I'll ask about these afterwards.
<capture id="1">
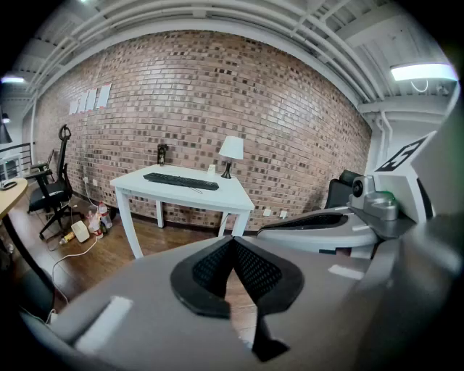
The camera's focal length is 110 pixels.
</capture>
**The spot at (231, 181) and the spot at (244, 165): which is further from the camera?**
The spot at (244, 165).

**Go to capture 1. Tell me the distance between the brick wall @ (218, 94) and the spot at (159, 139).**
70.6 cm.

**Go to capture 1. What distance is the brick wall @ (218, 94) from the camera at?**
84.7 cm.

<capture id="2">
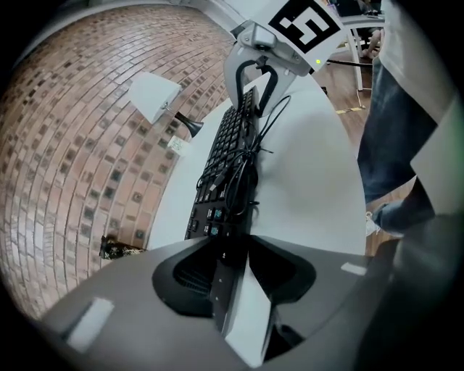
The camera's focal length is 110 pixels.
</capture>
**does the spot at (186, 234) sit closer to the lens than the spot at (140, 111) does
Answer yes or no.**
Yes.

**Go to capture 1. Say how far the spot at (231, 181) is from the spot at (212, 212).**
50.4 cm.

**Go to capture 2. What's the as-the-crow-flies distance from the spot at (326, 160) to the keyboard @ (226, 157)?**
12.0 cm.

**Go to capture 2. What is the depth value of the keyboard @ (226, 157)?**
15.3 cm.

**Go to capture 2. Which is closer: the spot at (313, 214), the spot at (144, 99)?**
The spot at (313, 214).

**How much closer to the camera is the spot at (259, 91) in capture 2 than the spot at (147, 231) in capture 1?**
79.0 cm.

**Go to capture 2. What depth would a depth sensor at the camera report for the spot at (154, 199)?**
43.9 cm.

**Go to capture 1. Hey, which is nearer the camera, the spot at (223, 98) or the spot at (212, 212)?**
The spot at (223, 98).

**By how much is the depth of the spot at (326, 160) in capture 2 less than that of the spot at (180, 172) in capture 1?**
74.3 cm.

